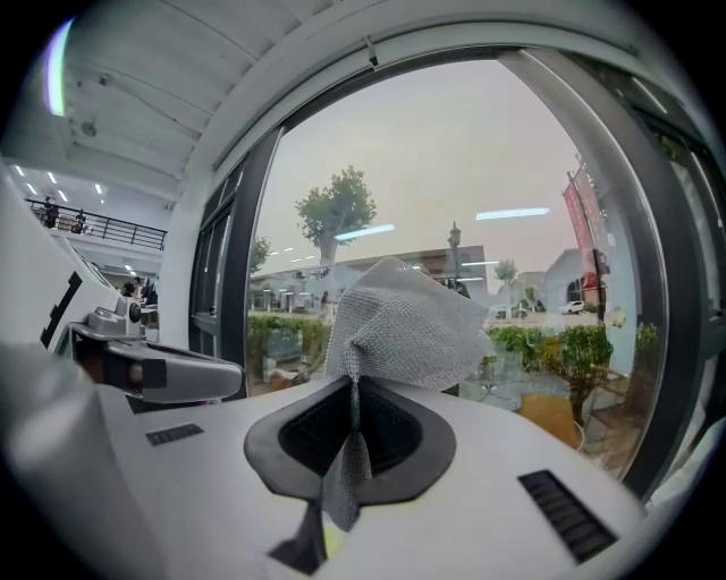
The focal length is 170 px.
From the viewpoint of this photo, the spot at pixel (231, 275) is 72.9 cm away.
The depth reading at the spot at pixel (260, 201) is 84.1 cm.
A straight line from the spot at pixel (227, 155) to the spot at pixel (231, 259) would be 116.2 cm long.
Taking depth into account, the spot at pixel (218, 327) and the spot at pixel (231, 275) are 26.3 cm apart.
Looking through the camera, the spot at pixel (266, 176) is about 85.1 cm away.
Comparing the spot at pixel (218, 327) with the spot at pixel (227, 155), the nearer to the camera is the spot at pixel (218, 327).
